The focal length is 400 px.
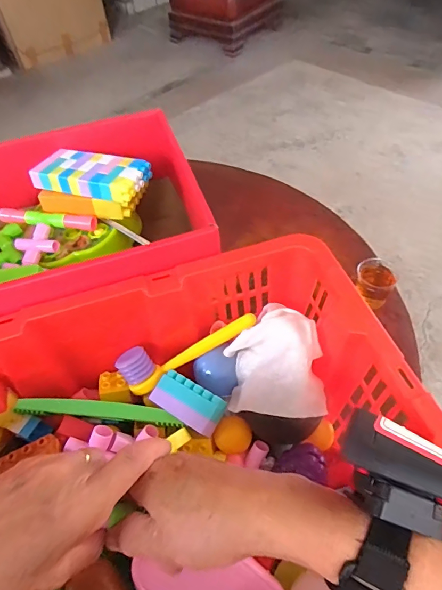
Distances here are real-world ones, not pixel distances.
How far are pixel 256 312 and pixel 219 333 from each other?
5.1 centimetres

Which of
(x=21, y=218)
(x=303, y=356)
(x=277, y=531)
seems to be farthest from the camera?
(x=21, y=218)

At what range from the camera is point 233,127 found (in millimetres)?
1803

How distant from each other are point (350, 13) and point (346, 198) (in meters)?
1.514

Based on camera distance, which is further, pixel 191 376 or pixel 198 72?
pixel 198 72

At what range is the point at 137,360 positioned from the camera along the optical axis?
411mm

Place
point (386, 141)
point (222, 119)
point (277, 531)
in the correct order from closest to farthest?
point (277, 531), point (386, 141), point (222, 119)

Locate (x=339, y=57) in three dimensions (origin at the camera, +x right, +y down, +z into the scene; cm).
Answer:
(58.5, -117.6, 206.5)

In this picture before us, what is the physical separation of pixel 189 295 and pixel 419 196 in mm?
1264

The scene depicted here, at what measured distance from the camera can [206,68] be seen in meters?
2.091

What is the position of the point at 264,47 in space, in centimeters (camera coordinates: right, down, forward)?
(22.6, -129.5, 216.7)

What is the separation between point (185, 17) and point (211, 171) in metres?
1.711

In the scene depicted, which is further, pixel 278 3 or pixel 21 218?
pixel 278 3

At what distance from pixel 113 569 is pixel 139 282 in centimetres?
25.0

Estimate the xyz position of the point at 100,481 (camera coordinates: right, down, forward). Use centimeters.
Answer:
(-6.9, 10.7, 22.3)

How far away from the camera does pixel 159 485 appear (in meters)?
0.234

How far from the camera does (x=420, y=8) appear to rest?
222.4 cm

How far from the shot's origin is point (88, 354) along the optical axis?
42.7 cm

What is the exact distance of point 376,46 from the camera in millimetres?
2094

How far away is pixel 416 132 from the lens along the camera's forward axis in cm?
163.6

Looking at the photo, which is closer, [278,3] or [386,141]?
[386,141]

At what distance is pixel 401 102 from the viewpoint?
67.56 inches

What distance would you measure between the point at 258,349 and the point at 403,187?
1.249 m
